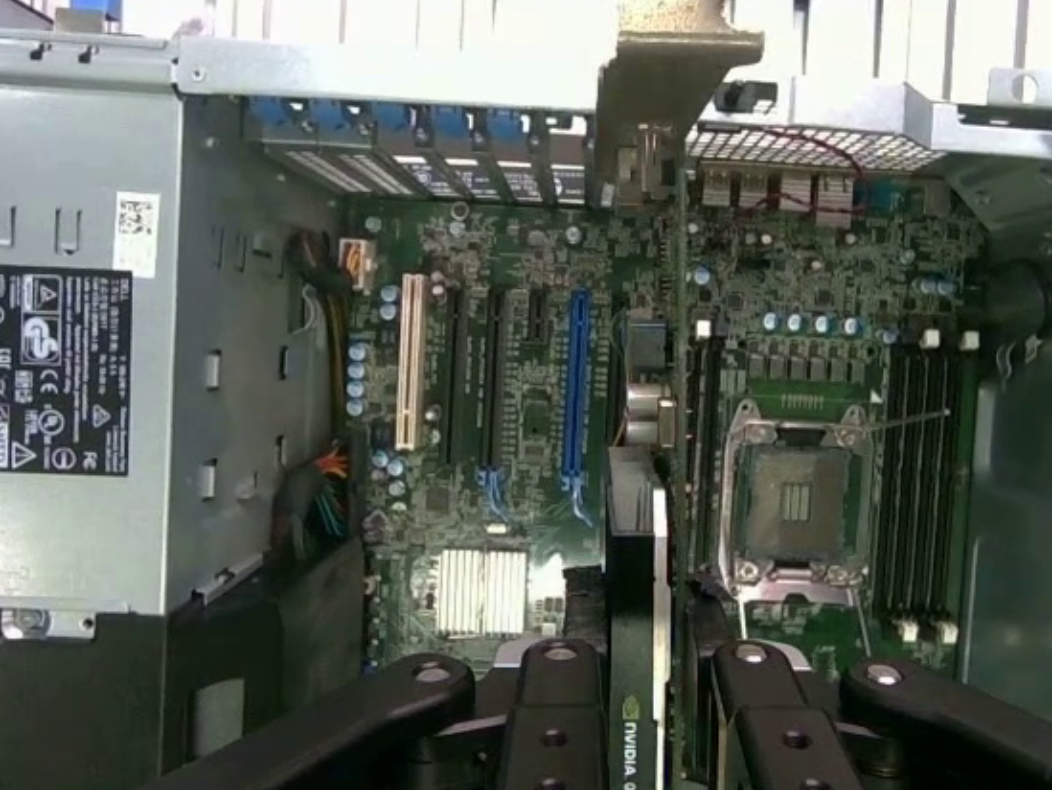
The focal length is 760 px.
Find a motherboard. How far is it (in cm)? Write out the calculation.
Location: (775, 342)
Edges: (351, 416), (970, 429)
Span in the image = sqrt((970 - 351)^2 + (429 - 416)^2) = 619 px
Real span: about 31.4 cm
Depth = focal length * real span / span in the image = 760 * 31.4 / 619 = 38.6 cm
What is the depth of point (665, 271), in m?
0.381
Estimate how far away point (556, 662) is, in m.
0.106
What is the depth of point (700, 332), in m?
0.368
